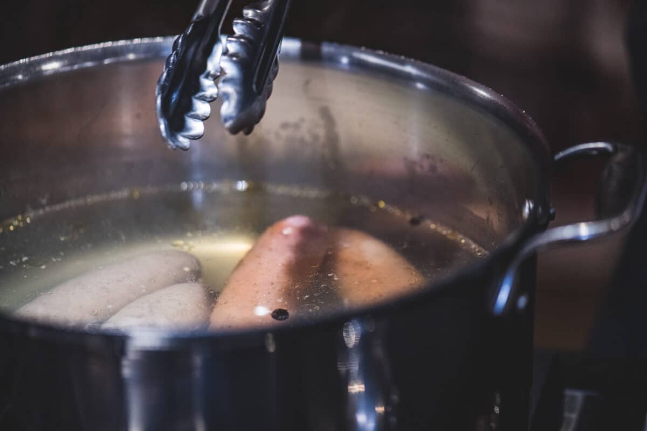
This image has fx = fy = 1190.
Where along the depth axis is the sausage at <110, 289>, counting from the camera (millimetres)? 572mm
